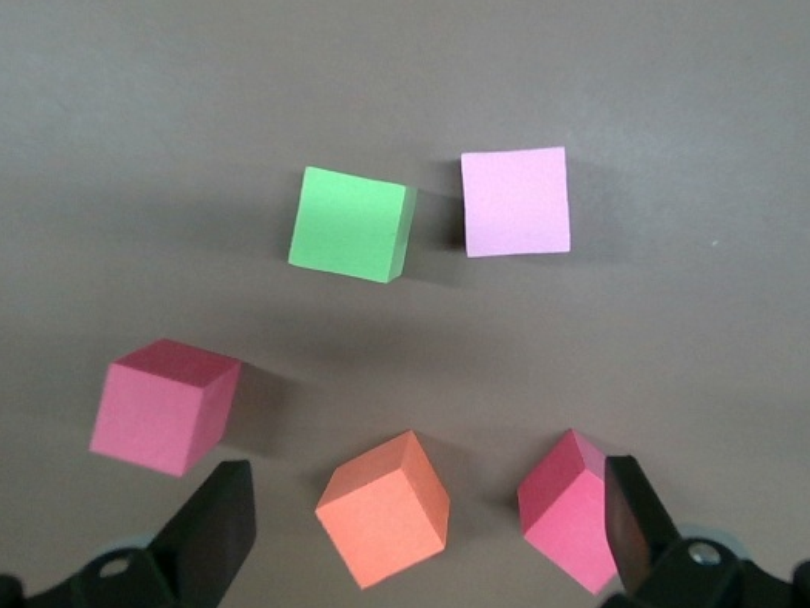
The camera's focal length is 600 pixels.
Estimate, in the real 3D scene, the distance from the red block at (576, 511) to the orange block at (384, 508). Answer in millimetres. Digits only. 116
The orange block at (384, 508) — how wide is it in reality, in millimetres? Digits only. 81
